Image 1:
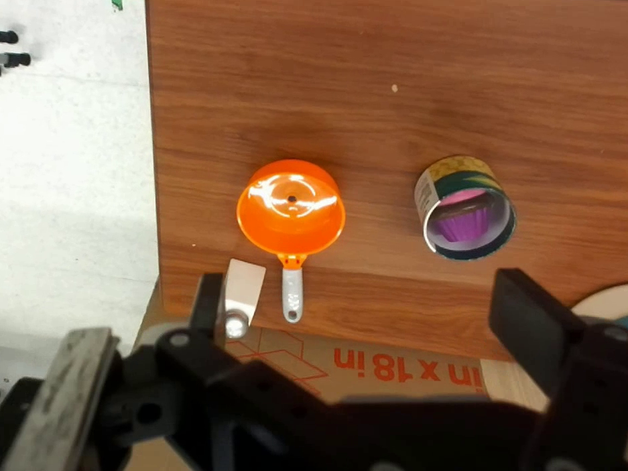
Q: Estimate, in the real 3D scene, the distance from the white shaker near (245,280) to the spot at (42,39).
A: Roughly 95.7 centimetres.
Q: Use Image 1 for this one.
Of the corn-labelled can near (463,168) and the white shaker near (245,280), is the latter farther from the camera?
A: Yes.
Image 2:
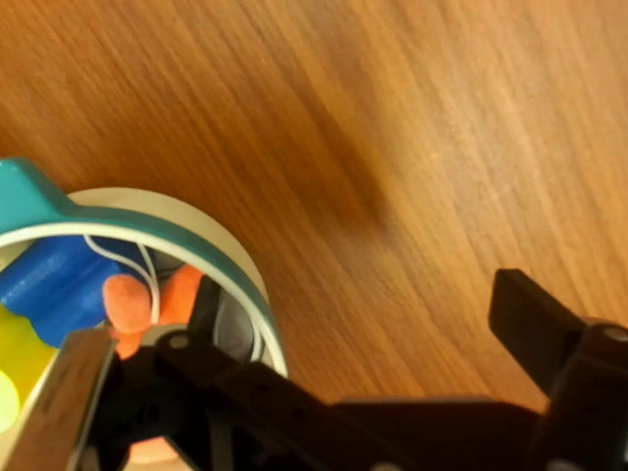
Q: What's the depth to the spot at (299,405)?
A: Roughly 8.6 centimetres.
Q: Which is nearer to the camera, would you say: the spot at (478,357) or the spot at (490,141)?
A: The spot at (490,141).
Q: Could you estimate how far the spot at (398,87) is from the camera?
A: Roughly 19.4 centimetres.
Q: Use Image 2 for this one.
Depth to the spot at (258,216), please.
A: Roughly 20.3 centimetres.
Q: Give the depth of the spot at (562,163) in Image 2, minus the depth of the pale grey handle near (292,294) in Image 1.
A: -23.6 centimetres.
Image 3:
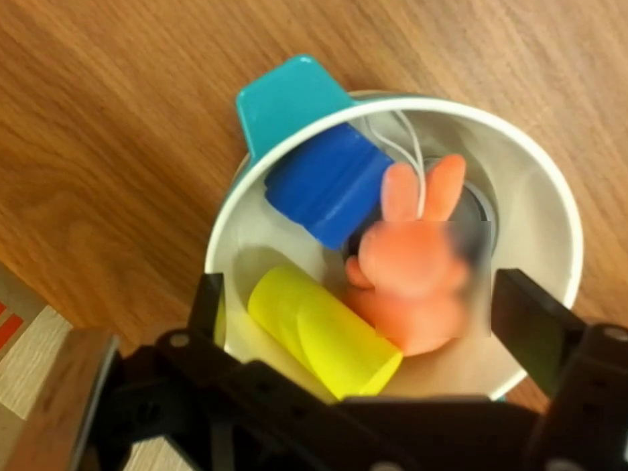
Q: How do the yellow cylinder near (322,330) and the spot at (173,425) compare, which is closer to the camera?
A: The spot at (173,425).
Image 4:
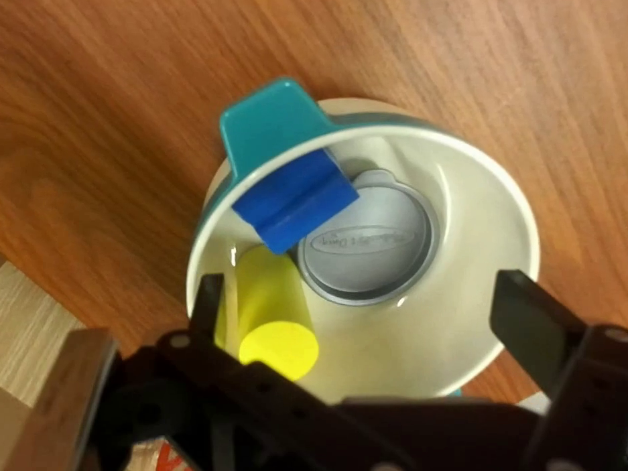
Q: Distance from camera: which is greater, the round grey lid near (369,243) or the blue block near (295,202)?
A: The round grey lid.
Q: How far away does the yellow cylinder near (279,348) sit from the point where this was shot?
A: Roughly 17.9 centimetres.
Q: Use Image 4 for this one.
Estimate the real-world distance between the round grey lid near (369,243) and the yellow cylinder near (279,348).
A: Roughly 7.0 centimetres.
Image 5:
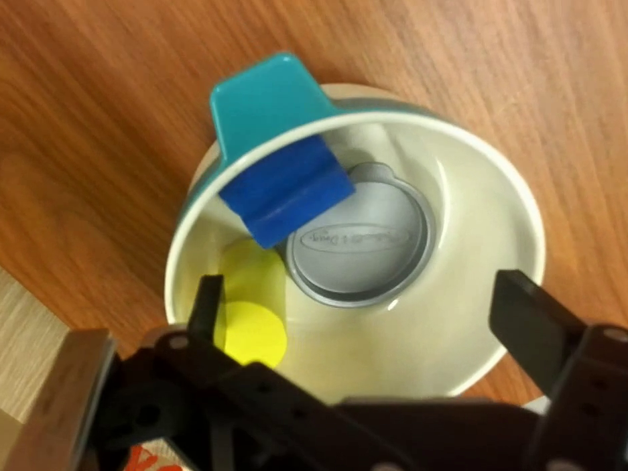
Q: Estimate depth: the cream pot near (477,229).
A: Roughly 19.5 centimetres.
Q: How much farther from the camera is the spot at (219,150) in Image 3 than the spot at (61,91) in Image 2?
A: 3.1 centimetres.
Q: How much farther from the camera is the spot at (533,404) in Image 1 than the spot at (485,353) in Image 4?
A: 34.7 centimetres.
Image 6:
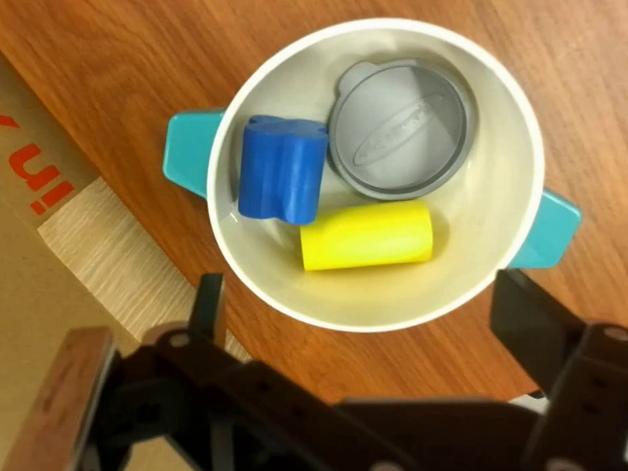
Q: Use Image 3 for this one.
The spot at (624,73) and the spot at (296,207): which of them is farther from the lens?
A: The spot at (624,73).
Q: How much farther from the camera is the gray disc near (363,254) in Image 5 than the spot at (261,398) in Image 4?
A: 12.0 centimetres.
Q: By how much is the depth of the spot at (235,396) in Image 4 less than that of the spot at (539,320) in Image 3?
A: 5.2 centimetres.
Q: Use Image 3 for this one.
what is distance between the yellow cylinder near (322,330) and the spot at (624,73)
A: Roughly 16.3 centimetres.
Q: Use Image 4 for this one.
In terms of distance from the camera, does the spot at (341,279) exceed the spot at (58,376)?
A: Yes.
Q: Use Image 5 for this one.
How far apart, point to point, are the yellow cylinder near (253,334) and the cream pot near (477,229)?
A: Roughly 9.5 centimetres.
